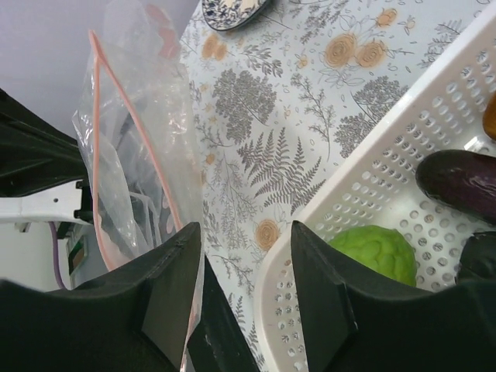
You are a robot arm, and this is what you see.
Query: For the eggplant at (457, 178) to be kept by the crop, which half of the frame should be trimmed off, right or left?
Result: left
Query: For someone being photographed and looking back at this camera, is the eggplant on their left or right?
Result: left
